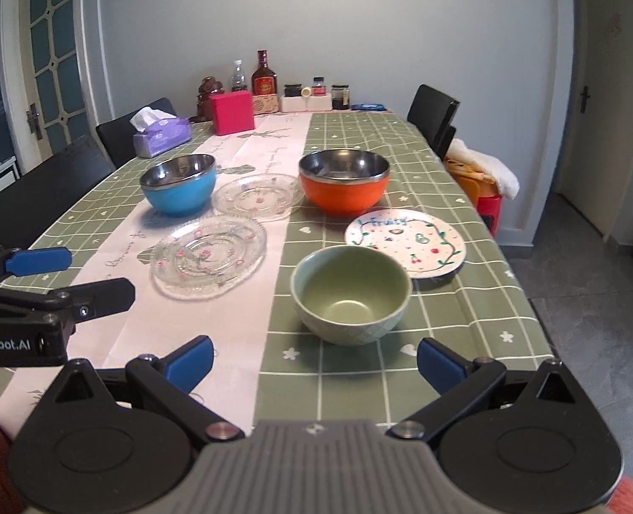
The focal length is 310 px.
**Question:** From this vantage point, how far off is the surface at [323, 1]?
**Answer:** About 90.2 cm

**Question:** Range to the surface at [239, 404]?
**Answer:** About 21.8 cm

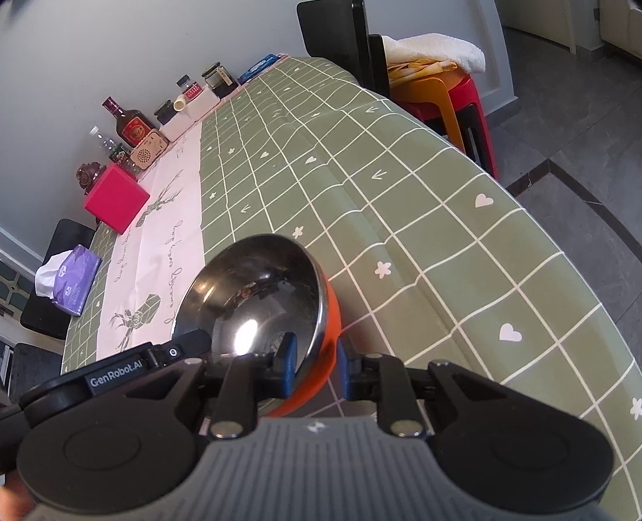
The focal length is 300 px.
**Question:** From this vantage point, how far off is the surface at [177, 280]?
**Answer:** About 36.6 cm

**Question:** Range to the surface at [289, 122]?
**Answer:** About 43.8 cm

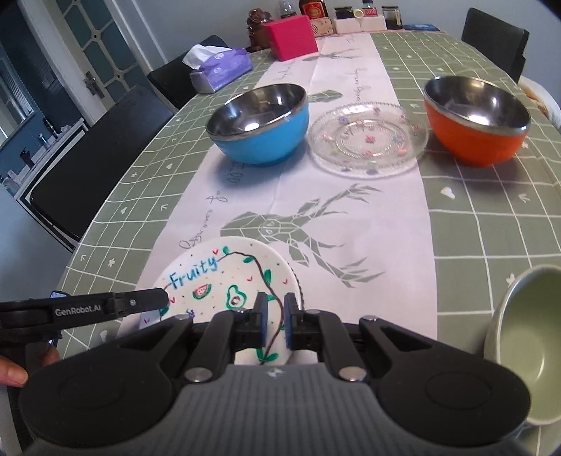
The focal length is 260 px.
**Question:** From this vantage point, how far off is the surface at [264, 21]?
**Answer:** About 72.7 cm

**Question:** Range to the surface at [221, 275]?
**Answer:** About 19.9 cm

